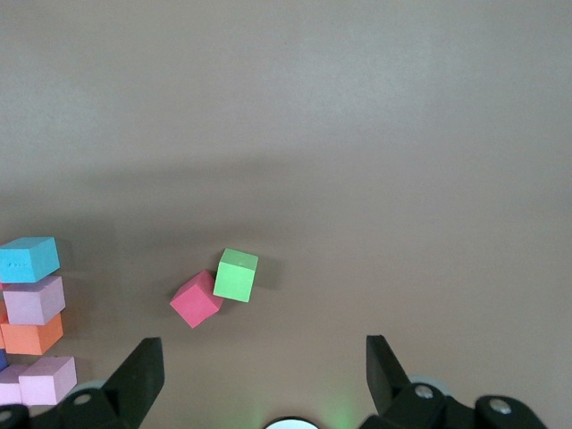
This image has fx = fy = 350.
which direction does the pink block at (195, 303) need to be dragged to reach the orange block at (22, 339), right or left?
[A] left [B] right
A
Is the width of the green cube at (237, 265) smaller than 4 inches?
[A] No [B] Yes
B
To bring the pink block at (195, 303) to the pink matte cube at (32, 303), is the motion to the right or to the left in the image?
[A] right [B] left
B
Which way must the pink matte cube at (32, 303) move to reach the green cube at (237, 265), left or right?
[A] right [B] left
A
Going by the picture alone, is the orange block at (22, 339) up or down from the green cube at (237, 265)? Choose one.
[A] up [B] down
B
